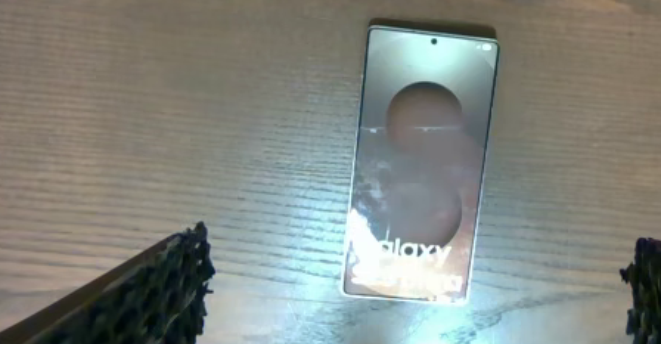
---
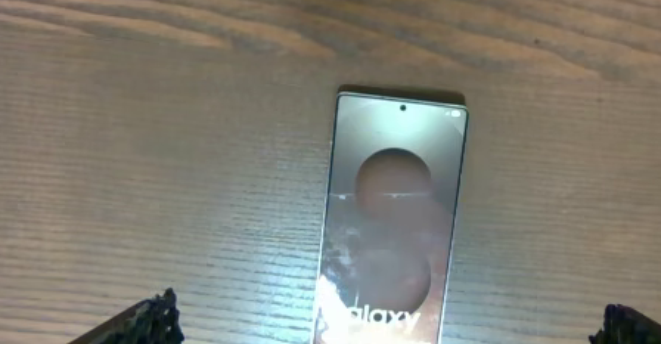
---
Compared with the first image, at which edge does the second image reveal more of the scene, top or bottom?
top
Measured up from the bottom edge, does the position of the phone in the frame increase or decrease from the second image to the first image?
increase
